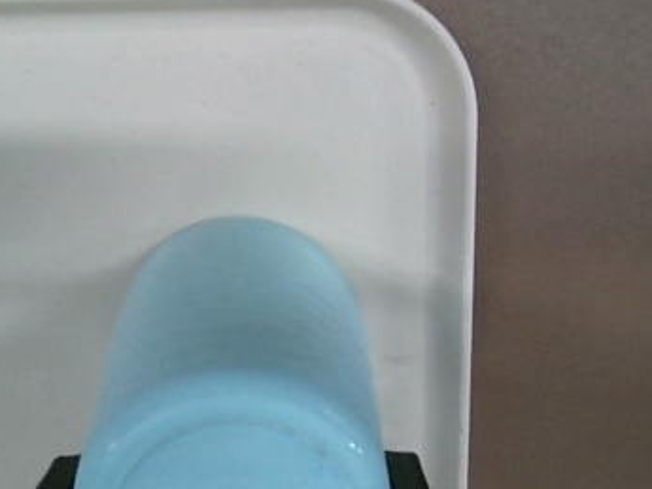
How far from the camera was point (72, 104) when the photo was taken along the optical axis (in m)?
0.184

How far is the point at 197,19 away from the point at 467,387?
126 mm

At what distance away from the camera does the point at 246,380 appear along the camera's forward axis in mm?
124

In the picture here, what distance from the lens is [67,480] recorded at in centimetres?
14.4

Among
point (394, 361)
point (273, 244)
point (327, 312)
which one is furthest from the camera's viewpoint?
point (394, 361)

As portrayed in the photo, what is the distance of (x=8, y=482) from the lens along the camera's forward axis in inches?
8.07

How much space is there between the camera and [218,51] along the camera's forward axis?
18.6cm

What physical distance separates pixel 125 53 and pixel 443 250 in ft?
0.327

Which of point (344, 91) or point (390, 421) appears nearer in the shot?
point (344, 91)

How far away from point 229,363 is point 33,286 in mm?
91

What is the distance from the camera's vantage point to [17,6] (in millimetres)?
176

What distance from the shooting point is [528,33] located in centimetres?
19.6

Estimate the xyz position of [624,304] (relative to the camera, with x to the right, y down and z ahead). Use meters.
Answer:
(0.086, 0.017, 0.218)

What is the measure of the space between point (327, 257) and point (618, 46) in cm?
9.8

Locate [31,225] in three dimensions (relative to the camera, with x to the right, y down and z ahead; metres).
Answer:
(-0.078, -0.005, 0.190)

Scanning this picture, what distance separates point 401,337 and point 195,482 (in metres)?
0.097

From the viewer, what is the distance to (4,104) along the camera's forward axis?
0.598 ft

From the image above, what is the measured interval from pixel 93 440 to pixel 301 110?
0.101 metres

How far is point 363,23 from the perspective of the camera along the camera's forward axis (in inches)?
7.42

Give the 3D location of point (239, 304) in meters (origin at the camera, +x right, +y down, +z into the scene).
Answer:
(-0.018, 0.012, 0.149)

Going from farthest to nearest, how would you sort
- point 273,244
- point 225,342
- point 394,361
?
point 394,361, point 273,244, point 225,342

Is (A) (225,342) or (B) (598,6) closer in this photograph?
(A) (225,342)

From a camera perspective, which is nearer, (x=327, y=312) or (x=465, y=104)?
(x=327, y=312)
